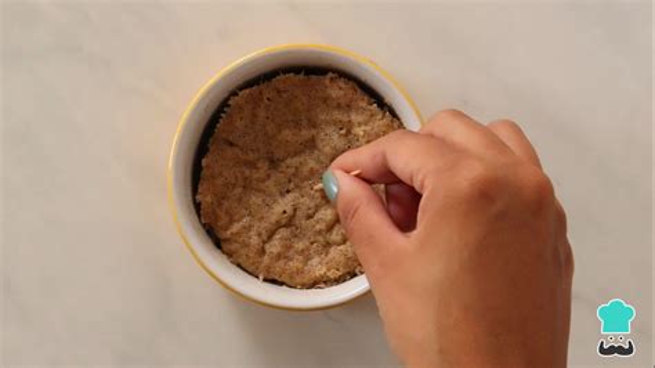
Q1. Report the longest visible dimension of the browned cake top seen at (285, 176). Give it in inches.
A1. About 3.3 inches

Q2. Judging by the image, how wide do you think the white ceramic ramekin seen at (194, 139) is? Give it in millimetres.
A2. About 100 millimetres

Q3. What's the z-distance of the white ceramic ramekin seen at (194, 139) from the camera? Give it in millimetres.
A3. About 471 millimetres

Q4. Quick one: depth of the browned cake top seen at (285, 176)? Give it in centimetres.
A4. About 48.0 centimetres

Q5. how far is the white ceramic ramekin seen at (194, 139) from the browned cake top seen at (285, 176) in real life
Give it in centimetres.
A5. About 4.0 centimetres

